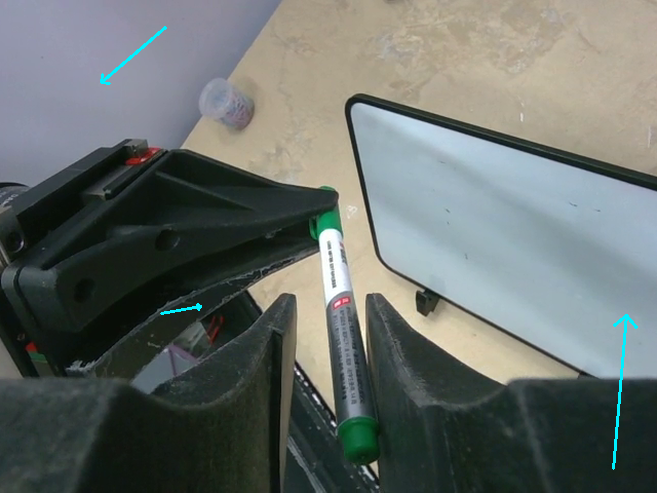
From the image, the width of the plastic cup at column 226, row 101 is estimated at 5.5cm.
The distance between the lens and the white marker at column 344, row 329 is 13.4cm.
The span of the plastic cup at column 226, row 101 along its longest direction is 7.8cm.
